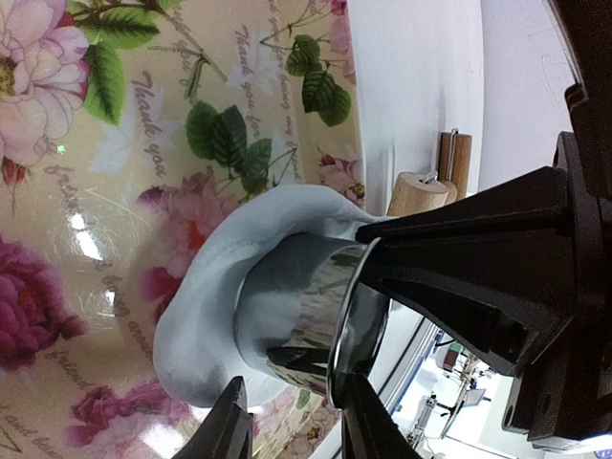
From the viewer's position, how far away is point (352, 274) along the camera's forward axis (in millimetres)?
92

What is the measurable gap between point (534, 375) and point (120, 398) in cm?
13.2

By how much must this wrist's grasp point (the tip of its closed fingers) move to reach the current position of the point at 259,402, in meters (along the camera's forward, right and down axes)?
(0.029, -0.016, 0.023)

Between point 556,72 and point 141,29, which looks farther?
point 556,72

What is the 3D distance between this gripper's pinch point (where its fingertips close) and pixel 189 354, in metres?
0.036

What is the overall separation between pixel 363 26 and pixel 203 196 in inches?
4.72

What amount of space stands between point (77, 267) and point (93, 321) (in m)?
0.015

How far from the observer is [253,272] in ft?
0.343

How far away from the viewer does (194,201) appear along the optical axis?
0.086 m

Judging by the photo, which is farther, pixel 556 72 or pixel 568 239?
pixel 556 72

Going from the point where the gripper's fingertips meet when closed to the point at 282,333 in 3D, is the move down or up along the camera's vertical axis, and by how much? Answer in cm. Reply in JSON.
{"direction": "up", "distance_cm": 1.9}

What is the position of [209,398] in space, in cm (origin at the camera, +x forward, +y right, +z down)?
(9.0, -2.8, 5.5)

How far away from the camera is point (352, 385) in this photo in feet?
0.273

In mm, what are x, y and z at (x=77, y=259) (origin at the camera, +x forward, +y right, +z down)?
(62, -50, 8)

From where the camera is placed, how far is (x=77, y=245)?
6.2 centimetres

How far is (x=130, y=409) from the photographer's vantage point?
0.079 m

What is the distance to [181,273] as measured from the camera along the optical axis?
3.45 inches

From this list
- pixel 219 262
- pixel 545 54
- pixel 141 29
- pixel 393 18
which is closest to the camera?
pixel 141 29

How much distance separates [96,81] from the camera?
0.187ft

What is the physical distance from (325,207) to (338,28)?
0.219 feet

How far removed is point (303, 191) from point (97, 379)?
84 millimetres

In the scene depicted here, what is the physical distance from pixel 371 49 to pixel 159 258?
143mm

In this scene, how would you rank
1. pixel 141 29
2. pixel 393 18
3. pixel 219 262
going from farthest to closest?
pixel 393 18 > pixel 219 262 > pixel 141 29

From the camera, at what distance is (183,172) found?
81 mm

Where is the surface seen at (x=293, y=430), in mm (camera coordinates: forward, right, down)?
(168, -3, 124)

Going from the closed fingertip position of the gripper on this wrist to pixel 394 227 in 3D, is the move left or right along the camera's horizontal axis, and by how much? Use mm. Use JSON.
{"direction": "right", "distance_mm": 34}
